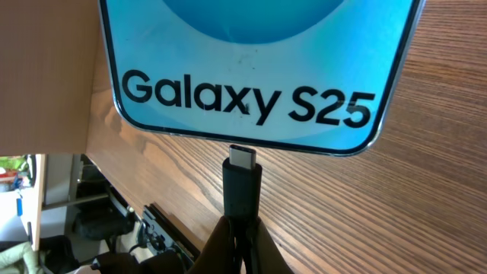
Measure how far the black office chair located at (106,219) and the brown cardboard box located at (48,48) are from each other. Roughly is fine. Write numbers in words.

one hundred eighty-seven centimetres

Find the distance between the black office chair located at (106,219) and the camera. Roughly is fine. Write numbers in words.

two hundred seven centimetres

